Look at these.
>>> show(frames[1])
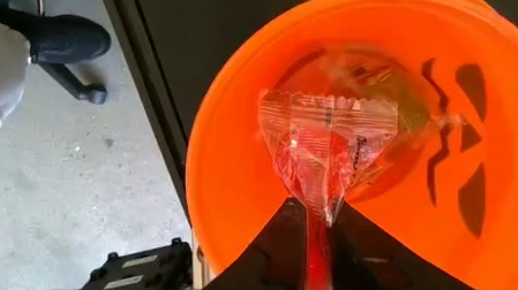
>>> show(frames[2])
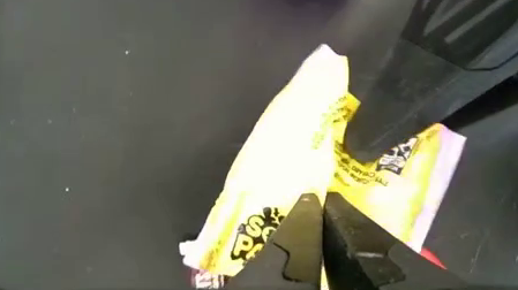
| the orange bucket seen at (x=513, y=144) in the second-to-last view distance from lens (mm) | 156 |
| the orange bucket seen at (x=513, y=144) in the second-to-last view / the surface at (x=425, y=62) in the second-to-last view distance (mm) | 68 |
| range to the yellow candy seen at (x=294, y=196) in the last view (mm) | 94 |
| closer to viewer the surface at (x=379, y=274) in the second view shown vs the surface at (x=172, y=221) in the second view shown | surface at (x=379, y=274) in the second view shown |
